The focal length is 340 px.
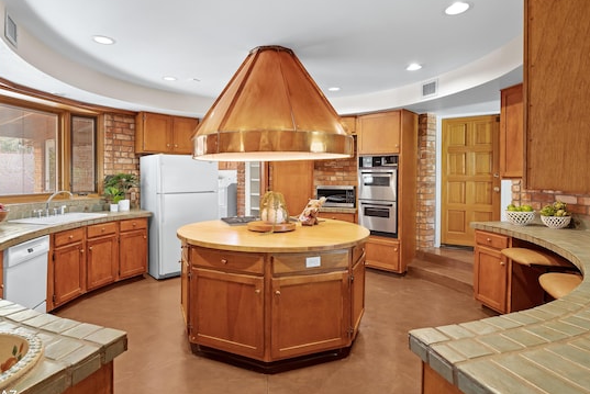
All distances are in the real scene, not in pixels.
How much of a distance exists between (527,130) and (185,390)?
2.23 metres

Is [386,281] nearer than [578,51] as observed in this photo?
No

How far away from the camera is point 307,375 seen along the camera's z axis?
230 centimetres

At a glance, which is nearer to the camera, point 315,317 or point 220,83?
point 315,317

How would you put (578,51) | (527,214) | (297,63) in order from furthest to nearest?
1. (527,214)
2. (297,63)
3. (578,51)

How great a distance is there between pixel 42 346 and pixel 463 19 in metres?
3.02

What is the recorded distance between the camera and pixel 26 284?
2.64 meters

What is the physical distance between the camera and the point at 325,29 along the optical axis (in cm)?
259

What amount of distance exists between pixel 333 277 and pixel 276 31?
1.90m

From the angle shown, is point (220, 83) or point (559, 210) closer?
point (559, 210)

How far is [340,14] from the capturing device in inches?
93.4

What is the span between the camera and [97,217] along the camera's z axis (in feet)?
12.0

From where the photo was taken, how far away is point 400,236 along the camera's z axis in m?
4.59

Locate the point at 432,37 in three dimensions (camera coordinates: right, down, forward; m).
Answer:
(1.13, -1.33, 2.84)

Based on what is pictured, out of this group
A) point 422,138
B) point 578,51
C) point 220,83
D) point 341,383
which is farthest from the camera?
point 422,138

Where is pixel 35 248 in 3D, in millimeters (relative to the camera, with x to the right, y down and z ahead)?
(-2201, 437, 2741)

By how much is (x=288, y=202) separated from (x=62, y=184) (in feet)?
10.0

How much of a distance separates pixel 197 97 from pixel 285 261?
3.39 m

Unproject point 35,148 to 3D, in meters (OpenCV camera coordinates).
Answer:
(-3.08, -0.57, 3.78)

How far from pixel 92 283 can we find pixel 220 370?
2.18 metres

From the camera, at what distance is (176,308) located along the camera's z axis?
3.38 m

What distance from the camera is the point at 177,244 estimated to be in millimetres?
4387

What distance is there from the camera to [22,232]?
2621 millimetres
